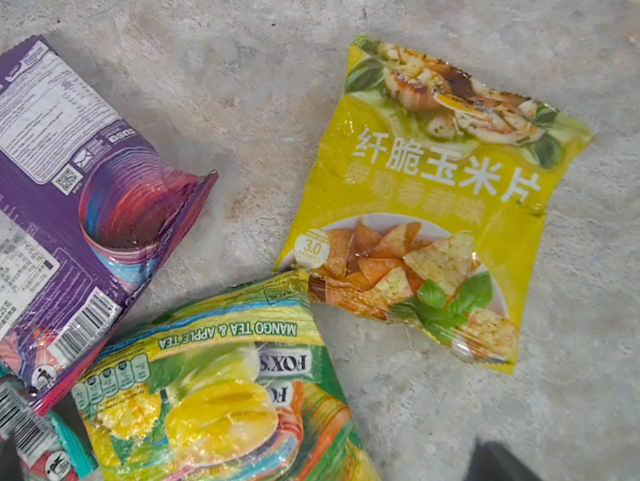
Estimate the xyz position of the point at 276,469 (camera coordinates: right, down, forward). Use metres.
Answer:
(-0.022, 0.097, 0.224)

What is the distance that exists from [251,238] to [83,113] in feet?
0.368

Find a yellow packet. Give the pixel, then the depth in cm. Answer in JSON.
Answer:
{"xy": [433, 208], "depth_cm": 24.3}

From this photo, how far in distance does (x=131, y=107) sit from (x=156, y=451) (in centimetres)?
17.8

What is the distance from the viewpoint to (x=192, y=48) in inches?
11.02

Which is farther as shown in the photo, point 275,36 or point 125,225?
point 275,36

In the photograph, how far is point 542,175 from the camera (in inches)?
9.19

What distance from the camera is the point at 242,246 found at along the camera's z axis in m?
0.269

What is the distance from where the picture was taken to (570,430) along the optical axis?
11.37 inches

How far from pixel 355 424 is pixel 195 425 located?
0.262 ft

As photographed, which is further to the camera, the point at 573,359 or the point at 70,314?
the point at 573,359

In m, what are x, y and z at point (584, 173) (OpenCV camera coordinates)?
(0.158, -0.040, 0.315)

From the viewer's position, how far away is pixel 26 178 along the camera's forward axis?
0.216 metres

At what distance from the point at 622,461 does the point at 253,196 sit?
0.241 meters

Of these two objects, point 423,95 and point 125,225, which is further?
point 423,95

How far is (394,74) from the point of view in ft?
0.826

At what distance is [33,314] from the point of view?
0.214 metres

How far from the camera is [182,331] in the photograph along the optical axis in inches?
9.09

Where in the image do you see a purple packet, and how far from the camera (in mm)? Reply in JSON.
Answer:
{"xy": [33, 215], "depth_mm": 215}
